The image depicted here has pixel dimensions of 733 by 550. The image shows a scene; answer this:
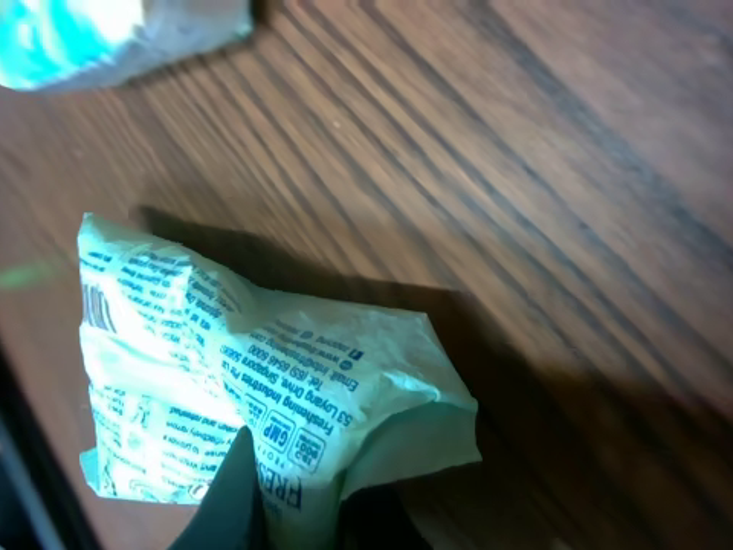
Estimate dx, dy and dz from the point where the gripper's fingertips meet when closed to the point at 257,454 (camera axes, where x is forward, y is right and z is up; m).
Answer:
(-0.021, -0.007, 0.007)

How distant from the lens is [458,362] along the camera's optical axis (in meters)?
0.087

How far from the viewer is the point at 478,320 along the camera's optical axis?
82 mm

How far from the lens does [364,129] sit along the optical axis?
3.37 inches

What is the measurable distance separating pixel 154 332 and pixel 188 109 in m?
0.054

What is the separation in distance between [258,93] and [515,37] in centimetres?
5.3

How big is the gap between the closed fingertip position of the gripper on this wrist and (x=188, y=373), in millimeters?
30

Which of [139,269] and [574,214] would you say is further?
[139,269]

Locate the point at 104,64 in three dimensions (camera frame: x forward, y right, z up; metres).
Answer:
(0.089, -0.050, 0.040)

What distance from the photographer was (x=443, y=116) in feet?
0.250

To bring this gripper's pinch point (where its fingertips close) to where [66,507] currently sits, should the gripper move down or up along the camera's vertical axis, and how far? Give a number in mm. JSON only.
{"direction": "down", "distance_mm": 123}

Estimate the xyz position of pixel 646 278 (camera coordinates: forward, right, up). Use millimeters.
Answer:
(66, 35, 0)

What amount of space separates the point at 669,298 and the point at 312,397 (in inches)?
1.92

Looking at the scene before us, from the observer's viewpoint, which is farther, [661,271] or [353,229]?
[353,229]

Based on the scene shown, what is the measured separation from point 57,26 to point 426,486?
0.113m

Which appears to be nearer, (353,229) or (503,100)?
(503,100)

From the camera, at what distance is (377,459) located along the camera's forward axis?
0.237 feet

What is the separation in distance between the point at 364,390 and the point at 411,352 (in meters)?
0.012

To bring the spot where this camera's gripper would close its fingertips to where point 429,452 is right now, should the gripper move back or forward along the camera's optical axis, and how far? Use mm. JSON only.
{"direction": "back", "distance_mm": 17}

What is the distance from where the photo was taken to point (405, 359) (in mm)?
79

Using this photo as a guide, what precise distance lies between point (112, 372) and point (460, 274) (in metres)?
0.083

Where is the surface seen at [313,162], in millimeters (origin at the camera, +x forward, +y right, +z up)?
(95, -10, 22)

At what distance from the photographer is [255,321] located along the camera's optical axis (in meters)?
0.090

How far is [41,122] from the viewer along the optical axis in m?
0.175

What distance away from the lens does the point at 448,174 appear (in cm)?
7.8
